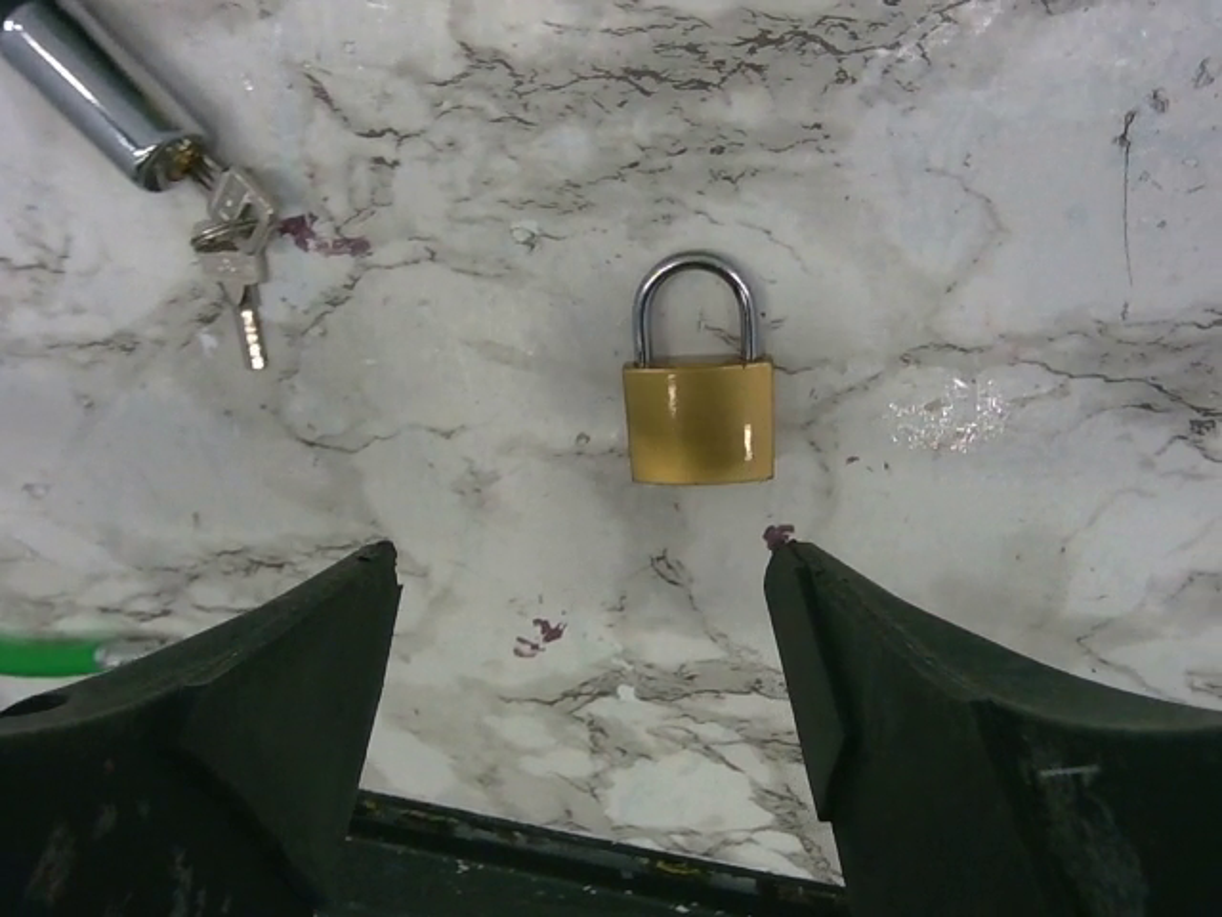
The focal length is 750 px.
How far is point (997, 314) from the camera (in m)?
0.174
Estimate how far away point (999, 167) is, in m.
0.161
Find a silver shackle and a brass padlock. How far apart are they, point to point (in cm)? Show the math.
Silver shackle: at (680, 262), depth ≈ 17.9 cm
Brass padlock: at (697, 409), depth ≈ 18.2 cm
Offset across the image ≈ 3.5 cm
Depth offset = 18.2 − 17.9 = 0.3 cm
Distance = √(offset across the image² + depth offset²) = √(3.5² + 0.3²) = 3.5 cm
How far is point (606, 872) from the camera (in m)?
0.291
